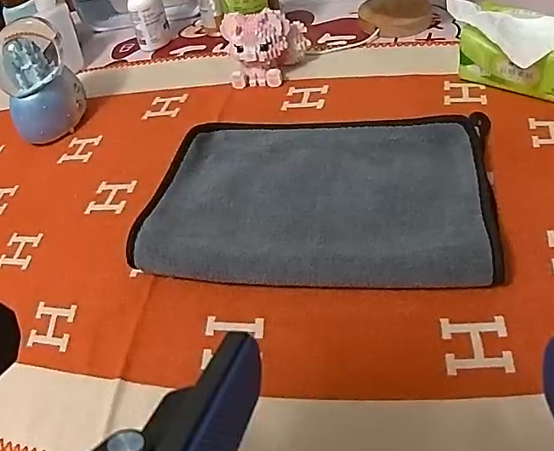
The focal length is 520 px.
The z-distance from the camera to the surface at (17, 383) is fifteen inches.
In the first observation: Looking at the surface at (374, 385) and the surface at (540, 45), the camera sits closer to the surface at (374, 385).
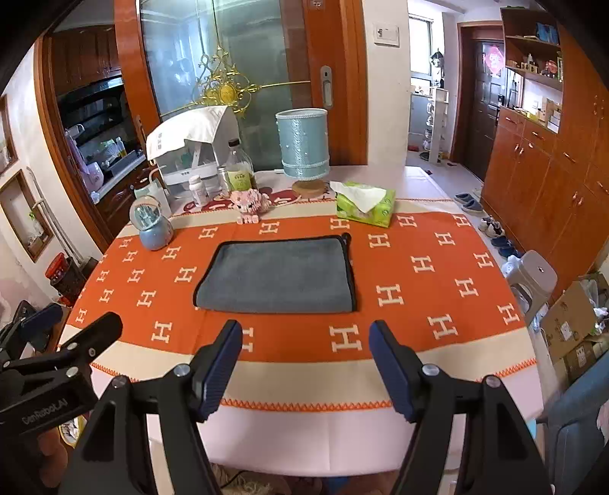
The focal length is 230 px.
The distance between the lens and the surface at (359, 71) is twenty-two inches.
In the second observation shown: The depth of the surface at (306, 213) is twenty-four inches.
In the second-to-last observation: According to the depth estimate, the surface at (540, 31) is eighteen inches from the camera.
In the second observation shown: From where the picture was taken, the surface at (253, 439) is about ten inches away.
